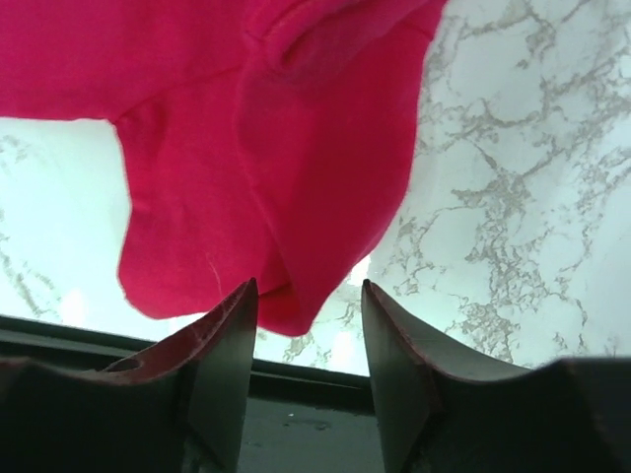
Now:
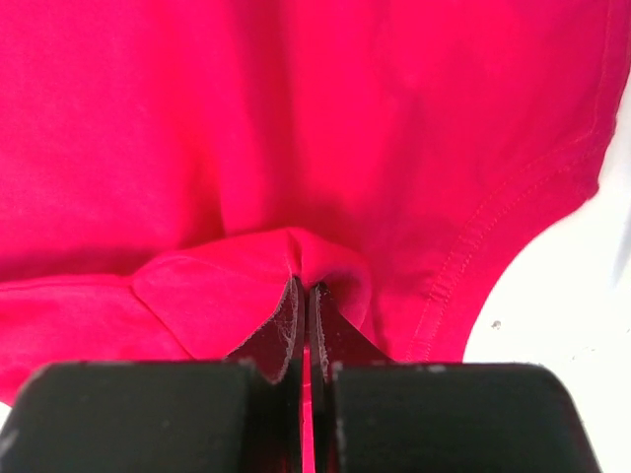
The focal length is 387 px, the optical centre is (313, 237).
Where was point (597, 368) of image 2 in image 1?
out of view
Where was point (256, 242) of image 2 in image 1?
out of view
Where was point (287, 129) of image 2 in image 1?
out of view
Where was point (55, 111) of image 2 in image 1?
out of view
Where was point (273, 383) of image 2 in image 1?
on the gripper
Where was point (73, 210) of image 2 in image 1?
out of view
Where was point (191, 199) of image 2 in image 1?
out of view
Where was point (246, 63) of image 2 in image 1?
out of view
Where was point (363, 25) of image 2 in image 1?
out of view
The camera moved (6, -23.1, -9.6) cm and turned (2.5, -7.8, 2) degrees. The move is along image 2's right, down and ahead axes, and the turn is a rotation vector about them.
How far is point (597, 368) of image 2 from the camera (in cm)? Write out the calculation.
Same point in image 1: out of view, so can't triangulate
Depth by eye ~ 17.6 cm
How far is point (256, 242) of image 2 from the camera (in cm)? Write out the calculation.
Same point in image 1: out of view, so can't triangulate
Depth by eye ~ 15.5 cm
